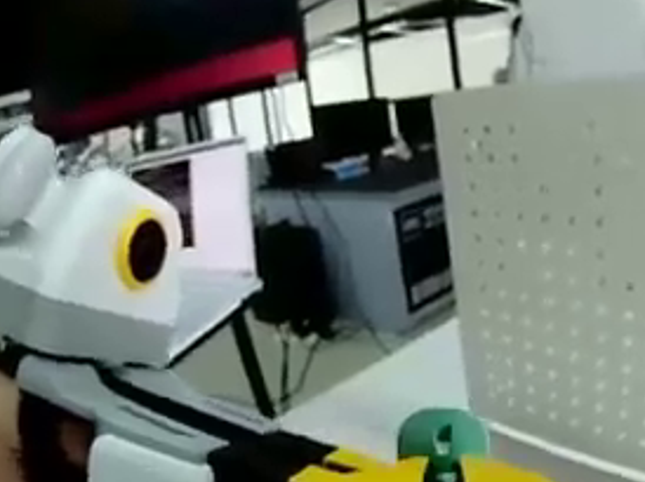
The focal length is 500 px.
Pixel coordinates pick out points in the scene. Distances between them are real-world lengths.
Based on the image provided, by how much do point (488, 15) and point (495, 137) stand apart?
3.640 metres

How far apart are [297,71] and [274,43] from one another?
53 millimetres

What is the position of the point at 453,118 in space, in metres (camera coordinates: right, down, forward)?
(0.119, -0.114, 0.443)

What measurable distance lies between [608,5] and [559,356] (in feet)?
8.120

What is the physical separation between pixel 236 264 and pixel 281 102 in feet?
15.742

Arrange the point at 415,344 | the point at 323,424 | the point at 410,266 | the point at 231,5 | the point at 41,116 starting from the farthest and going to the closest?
the point at 410,266
the point at 41,116
the point at 415,344
the point at 231,5
the point at 323,424

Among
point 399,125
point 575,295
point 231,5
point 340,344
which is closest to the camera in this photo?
point 575,295

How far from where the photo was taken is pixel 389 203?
231.8 centimetres

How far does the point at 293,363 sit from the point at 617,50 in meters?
2.347

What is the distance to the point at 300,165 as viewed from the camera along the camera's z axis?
3088mm

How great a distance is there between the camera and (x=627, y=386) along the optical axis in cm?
35.9

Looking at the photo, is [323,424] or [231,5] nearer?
[323,424]

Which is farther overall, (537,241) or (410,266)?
(410,266)

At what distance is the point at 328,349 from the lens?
258.0cm

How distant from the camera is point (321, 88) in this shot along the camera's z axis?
5229 mm

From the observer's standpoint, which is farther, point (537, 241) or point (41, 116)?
point (41, 116)

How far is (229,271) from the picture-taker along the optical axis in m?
0.836

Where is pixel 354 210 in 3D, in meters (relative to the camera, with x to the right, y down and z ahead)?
(0.159, -0.153, 2.503)

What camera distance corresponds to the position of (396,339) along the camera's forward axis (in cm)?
251.0

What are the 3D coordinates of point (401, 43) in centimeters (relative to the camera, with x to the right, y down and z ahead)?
(65.9, -179.8, 424.8)

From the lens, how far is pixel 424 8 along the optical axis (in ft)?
12.837

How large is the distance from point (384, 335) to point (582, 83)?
2.347m

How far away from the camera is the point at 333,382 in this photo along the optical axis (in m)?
2.234
